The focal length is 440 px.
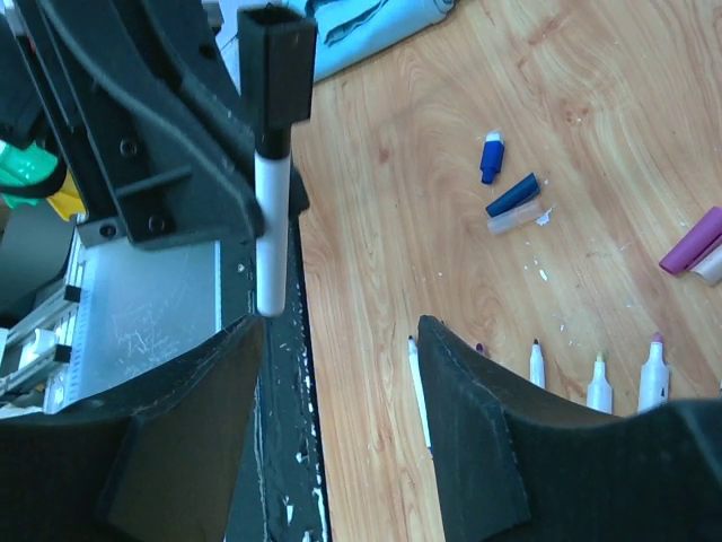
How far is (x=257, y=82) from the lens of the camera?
9.3cm

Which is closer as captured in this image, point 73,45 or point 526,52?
point 73,45

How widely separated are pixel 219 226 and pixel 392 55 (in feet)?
1.300

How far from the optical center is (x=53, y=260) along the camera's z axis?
95.9 centimetres

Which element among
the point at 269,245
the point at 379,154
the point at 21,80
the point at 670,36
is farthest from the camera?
the point at 379,154

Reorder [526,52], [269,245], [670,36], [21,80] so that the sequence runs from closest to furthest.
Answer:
[269,245] < [21,80] < [670,36] < [526,52]

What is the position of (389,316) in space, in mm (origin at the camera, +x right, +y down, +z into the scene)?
(26, 40, 365)

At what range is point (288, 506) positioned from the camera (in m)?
0.368

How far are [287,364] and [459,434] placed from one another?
1.136 ft

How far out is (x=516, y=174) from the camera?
335mm

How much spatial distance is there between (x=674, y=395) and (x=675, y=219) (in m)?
0.103

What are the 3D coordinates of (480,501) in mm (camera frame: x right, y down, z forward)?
(21, 40, 75)

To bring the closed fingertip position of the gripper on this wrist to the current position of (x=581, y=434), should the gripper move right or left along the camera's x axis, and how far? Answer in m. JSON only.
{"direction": "right", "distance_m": 0.029}

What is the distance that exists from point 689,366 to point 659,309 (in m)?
0.034

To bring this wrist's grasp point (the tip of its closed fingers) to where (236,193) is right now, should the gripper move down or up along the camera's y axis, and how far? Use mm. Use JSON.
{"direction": "up", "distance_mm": 40}

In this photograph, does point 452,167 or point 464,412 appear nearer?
point 464,412

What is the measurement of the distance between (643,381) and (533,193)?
0.142 metres

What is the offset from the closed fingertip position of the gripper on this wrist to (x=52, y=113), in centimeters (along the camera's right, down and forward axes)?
(-11.0, -7.8, 1.7)

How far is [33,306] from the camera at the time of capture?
1.030m

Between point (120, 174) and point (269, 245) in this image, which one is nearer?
point (269, 245)

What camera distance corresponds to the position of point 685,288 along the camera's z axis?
248mm

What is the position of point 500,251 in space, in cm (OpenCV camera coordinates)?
(10.5, -1.2, 32.3)

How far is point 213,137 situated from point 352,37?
0.397 m

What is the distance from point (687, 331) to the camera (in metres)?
0.241

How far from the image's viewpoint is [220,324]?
496mm

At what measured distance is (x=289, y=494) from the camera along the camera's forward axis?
1.217 feet

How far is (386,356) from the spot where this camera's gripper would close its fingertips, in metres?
0.214
